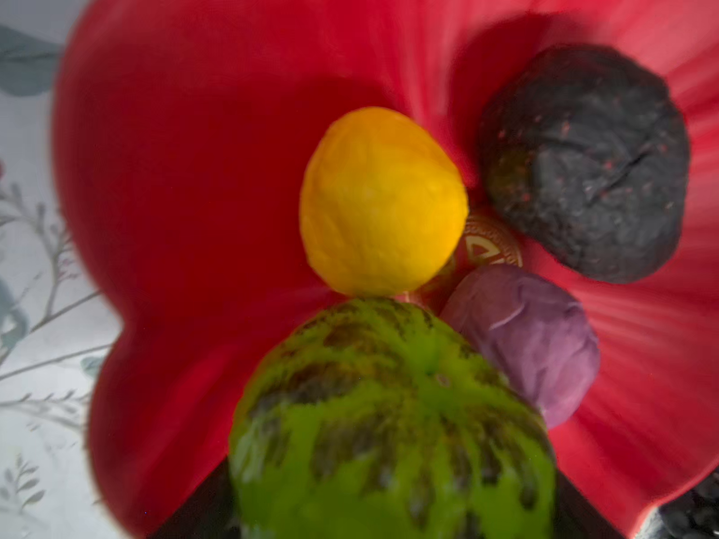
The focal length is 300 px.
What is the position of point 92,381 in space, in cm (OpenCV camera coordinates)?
(-10.2, 4.0, 12.5)

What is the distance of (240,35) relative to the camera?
2.63 inches

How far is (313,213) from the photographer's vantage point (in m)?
0.08

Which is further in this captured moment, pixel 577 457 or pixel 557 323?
pixel 577 457

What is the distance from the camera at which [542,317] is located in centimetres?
9.7

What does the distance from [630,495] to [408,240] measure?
0.525ft

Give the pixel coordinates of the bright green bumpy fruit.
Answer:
[388, 420]

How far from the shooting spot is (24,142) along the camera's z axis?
0.342ft

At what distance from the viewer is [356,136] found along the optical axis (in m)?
0.07

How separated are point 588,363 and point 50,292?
18.6 cm

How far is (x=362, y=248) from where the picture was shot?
0.265 ft

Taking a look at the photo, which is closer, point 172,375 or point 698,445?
point 172,375

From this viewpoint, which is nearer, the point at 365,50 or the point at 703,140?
the point at 365,50

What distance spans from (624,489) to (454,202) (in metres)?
0.16

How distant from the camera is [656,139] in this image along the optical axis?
0.08 metres

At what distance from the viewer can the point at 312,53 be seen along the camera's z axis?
8.0cm

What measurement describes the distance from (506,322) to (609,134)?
59 mm

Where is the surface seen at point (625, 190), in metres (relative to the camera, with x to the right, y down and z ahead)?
(0.080, -0.022, 0.085)
